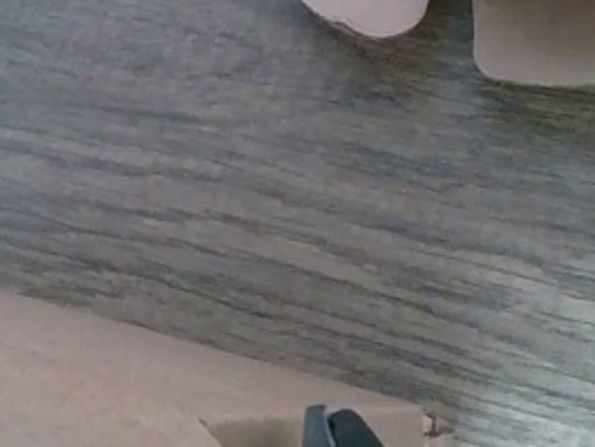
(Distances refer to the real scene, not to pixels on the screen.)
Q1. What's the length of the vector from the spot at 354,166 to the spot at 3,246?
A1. 11.5cm

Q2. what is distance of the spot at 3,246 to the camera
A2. 27.4cm

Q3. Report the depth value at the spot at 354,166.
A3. 24.7cm

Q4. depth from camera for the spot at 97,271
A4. 26.3cm

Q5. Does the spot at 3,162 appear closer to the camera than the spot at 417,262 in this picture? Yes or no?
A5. no

